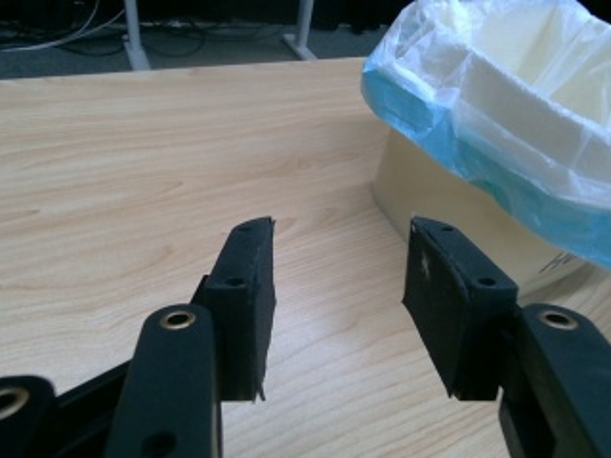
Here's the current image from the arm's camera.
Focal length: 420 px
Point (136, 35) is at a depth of 1585 mm.
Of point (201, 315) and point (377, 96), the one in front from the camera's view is point (201, 315).
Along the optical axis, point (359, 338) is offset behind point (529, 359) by 192 mm.
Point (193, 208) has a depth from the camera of 304 mm.
